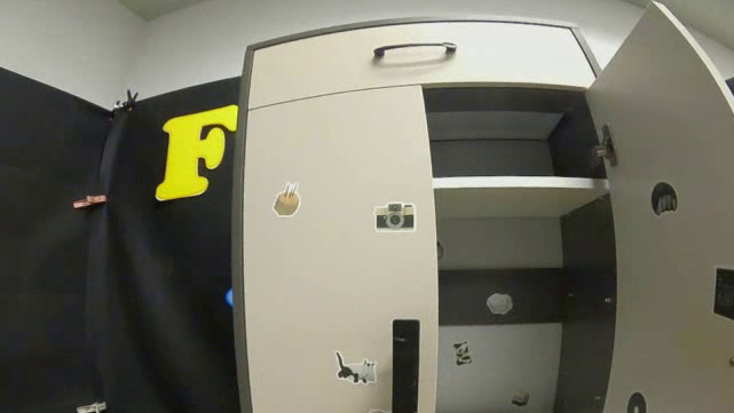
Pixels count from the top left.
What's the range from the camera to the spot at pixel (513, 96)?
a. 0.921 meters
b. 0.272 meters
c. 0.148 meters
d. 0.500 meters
d
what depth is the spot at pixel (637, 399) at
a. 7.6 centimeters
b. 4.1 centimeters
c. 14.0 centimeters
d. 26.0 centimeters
d
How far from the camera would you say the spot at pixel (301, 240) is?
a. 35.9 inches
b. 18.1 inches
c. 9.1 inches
b
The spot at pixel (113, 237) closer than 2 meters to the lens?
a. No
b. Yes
b
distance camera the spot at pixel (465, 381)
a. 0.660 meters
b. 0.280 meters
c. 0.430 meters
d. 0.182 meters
a
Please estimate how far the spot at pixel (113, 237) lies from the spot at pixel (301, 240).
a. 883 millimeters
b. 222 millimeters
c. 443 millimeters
a
